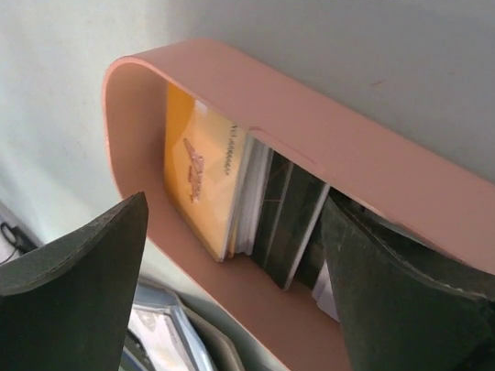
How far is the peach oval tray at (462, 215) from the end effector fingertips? Something like 76 millimetres.
